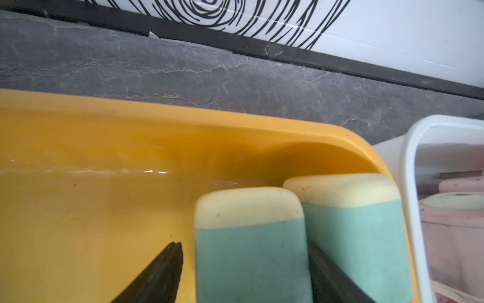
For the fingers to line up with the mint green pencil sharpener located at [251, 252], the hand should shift 0.2 inches to the right.
